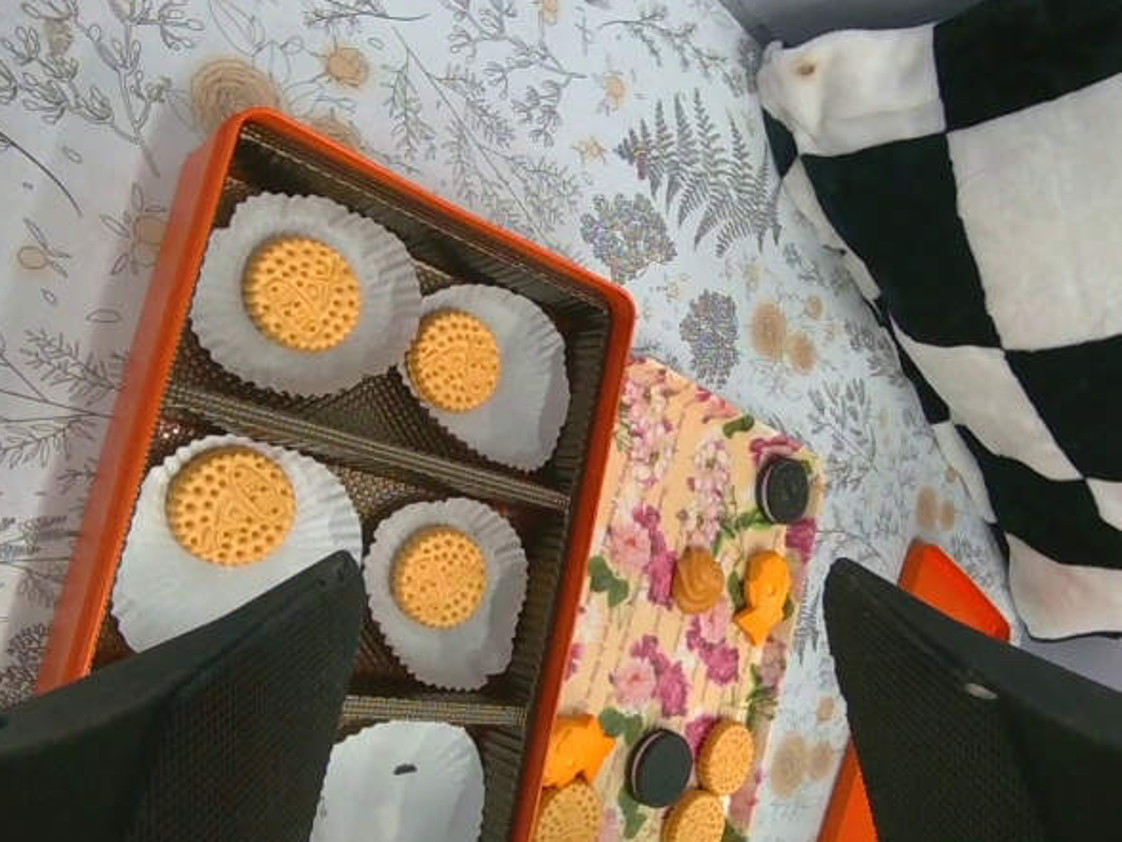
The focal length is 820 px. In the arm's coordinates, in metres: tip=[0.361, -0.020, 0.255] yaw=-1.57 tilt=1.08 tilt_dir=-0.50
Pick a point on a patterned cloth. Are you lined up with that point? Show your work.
Patterned cloth: at (4, 119)
Spot straight below the gripper: (210, 515)
Gap right in the image ≈ -0.067 m
Gap up in the image ≈ 0.142 m
Image right, in the arm's axes = (cos(yaw), sin(yaw)) = (cos(-1.57), sin(-1.57)) = (0.001, -1.000)
Image up, in the arm's axes = (-sin(yaw), cos(yaw)) = (1.000, 0.001)
Move = gap right * image right + gap up * image up = -0.067 * (0.001, -1.000) + 0.142 * (1.000, 0.001) = (0.142, 0.067) m
New position = tip + move = (0.361, -0.020) + (0.142, 0.067) = (0.503, 0.047) m
Distance to move = sqrt(0.142^2 + 0.067^2) = 0.157 m
Lined up (within 0.02 m)? 0.157 >= 0.02, so no
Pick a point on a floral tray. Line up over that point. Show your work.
Floral tray: at (666, 669)
Spot straight below the gripper: (210, 515)
Gap right in the image ≈ 0.268 m
Gap up in the image ≈ -0.103 m
Image right, in the arm's axes = (cos(yaw), sin(yaw)) = (cos(-1.57), sin(-1.57)) = (0.001, -1.000)
Image up, in the arm's axes = (-sin(yaw), cos(yaw)) = (1.000, 0.001)
Move = gap right * image right + gap up * image up = 0.268 * (0.001, -1.000) + (-0.103) * (1.000, 0.001) = (-0.103, -0.268) m
New position = tip + move = (0.361, -0.020) + (-0.103, -0.268) = (0.258, -0.288) m
Distance to move = sqrt((-0.103)^2 + (-0.268)^2) = 0.287 m
Lined up before moving (within 0.02 m)? 0.287 >= 0.02, so no
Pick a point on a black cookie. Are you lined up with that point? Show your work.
Black cookie: at (661, 758)
Spot straight below the gripper: (210, 515)
Gap right in the image ≈ 0.254 m
Gap up in the image ≈ -0.153 m
Image right, in the arm's axes = (cos(yaw), sin(yaw)) = (cos(-1.57), sin(-1.57)) = (0.001, -1.000)
Image up, in the arm's axes = (-sin(yaw), cos(yaw)) = (1.000, 0.001)
Move = gap right * image right + gap up * image up = 0.254 * (0.001, -1.000) + (-0.153) * (1.000, 0.001) = (-0.153, -0.254) m
New position = tip + move = (0.361, -0.020) + (-0.153, -0.254) = (0.208, -0.274) m
Distance to move = sqrt((-0.153)^2 + (-0.254)^2) = 0.297 m
Lined up (within 0.02 m)? 0.297 >= 0.02, so no
